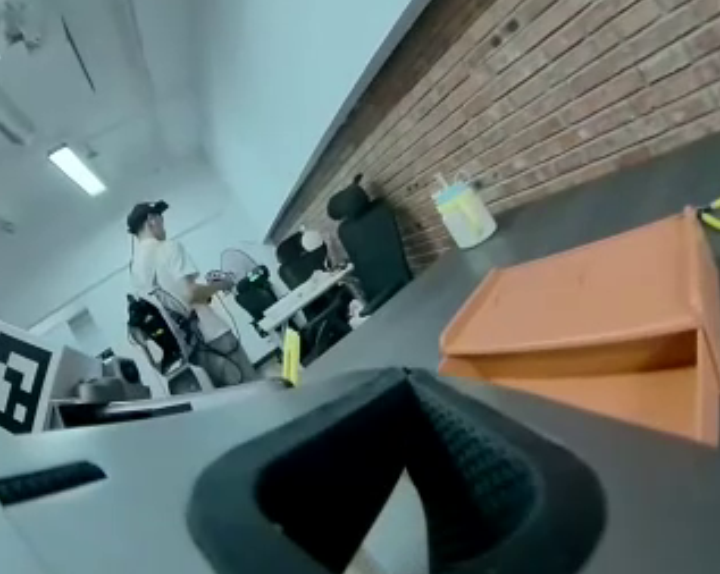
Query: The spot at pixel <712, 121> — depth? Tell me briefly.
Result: Depth: 44.7 centimetres.
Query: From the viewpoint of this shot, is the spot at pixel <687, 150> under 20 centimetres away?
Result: no
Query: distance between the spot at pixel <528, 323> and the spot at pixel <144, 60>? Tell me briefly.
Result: 329.4 centimetres
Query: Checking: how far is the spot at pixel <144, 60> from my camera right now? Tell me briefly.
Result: Roughly 221.6 centimetres.
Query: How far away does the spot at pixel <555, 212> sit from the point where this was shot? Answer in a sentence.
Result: The camera is 65.8 centimetres from the spot at pixel <555, 212>.
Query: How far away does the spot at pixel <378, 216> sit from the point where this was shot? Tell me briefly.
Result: Close to 156.7 centimetres.
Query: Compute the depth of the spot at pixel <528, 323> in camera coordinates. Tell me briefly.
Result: Somewhere near 28.8 centimetres.
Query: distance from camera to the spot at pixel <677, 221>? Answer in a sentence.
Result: The depth is 22.0 centimetres.
